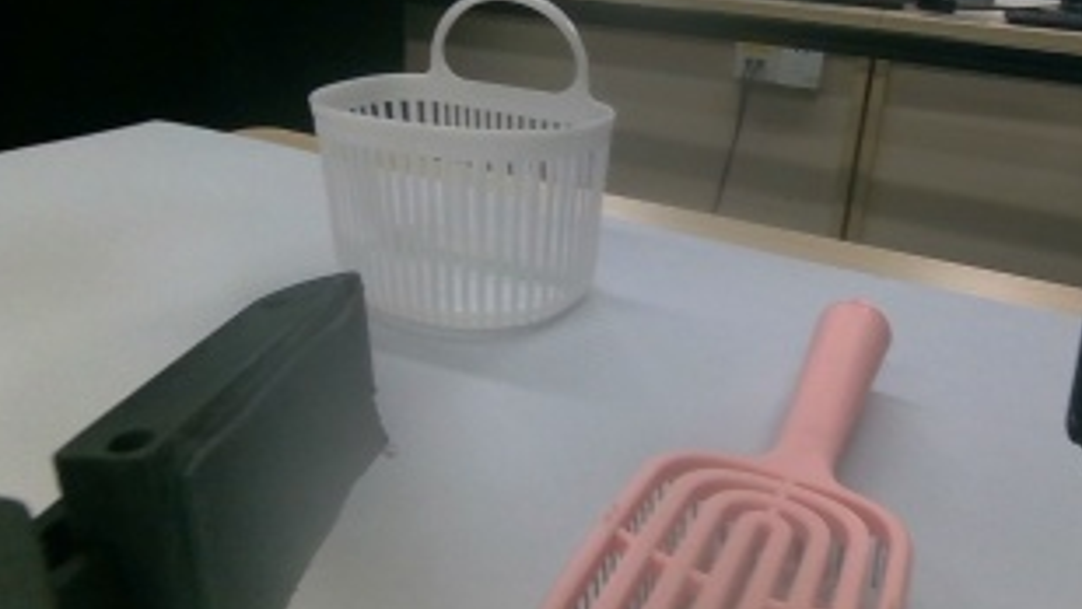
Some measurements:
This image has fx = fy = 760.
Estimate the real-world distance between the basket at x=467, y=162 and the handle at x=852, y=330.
It's about 16.5 cm.
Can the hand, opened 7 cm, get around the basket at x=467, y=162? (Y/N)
N.
